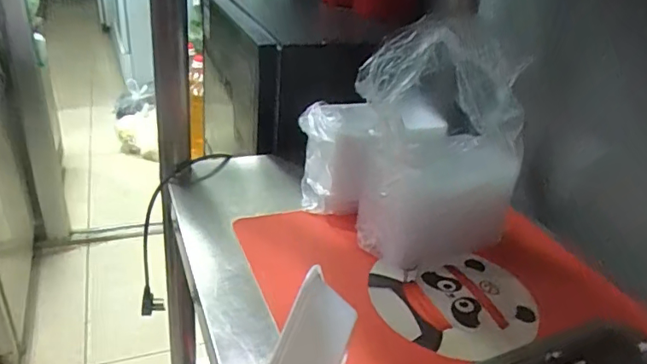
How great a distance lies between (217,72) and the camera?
95.73 inches

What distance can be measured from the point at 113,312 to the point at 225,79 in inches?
45.50

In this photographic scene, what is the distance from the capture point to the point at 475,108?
0.66 m

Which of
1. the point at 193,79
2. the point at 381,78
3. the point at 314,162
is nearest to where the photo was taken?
the point at 381,78

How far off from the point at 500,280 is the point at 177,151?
0.89 m

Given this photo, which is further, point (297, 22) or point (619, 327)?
point (297, 22)

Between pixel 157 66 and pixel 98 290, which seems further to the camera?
pixel 98 290

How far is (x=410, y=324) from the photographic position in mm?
531

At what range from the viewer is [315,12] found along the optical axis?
754 mm

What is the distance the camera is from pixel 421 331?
1.715 ft

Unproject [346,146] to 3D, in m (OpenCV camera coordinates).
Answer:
(0.029, -0.044, 0.641)

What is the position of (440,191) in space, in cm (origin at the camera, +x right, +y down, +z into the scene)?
(13.4, 1.1, 59.1)

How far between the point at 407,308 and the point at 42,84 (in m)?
1.95

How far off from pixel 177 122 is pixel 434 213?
744 millimetres

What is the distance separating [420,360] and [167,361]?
1.43 meters

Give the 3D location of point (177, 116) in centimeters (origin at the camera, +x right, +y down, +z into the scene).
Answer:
(-32.2, -14.5, 113.7)

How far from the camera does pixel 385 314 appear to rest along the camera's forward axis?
0.55m

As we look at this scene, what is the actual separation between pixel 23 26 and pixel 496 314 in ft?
5.95

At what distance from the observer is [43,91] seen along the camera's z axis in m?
2.06

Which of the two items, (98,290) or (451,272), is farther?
(98,290)

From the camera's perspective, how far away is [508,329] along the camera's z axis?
53.6 centimetres

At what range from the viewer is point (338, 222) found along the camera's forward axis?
0.68 metres

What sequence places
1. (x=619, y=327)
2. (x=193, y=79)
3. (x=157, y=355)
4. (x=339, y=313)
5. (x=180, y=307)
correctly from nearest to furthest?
1. (x=339, y=313)
2. (x=619, y=327)
3. (x=180, y=307)
4. (x=157, y=355)
5. (x=193, y=79)
